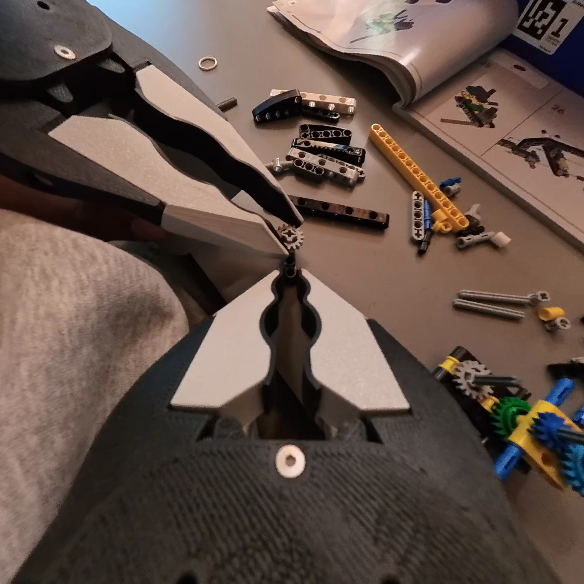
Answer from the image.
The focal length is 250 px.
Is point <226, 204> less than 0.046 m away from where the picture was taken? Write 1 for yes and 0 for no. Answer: 0
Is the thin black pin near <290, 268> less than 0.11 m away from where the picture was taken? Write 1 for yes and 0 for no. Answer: 0
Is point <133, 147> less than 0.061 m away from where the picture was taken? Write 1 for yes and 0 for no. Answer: 0
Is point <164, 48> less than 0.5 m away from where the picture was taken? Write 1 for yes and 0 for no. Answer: 1
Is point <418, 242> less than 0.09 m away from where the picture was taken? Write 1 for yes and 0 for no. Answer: 0
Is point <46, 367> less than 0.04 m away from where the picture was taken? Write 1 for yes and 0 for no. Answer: 0
